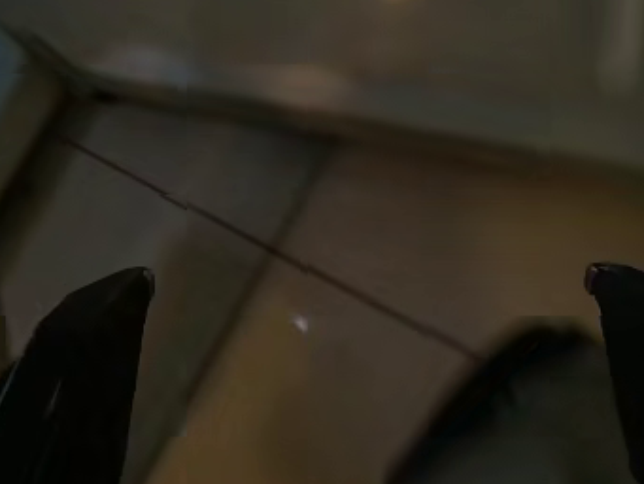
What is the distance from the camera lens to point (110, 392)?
93mm

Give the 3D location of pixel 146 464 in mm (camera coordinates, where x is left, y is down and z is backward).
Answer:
(126, 157, -568)

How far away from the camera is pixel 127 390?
0.335 ft

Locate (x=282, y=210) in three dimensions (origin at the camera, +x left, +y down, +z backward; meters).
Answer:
(0.031, -0.025, -0.605)

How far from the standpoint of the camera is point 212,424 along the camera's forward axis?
0.56 m

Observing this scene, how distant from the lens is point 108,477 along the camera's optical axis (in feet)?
0.31

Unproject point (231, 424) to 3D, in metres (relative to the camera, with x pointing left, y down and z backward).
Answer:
(0.064, 0.127, -0.558)

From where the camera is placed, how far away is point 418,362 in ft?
1.74

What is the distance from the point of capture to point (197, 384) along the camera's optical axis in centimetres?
57.8

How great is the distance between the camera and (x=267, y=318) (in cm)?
57.8

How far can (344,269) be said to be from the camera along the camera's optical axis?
571mm

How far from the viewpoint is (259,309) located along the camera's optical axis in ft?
1.92

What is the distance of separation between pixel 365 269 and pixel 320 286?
1.43 inches
